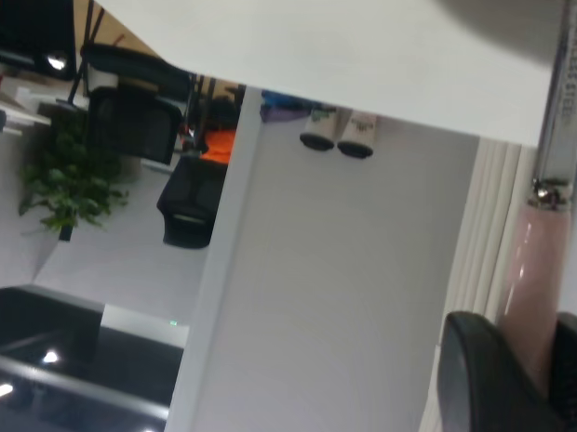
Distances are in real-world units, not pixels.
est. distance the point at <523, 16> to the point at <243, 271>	1.4m.
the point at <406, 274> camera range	1.5m.
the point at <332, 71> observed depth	0.5m.
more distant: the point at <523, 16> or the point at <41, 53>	The point at <41, 53>.
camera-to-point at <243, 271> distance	1.6m.
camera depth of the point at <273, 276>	1.6m.
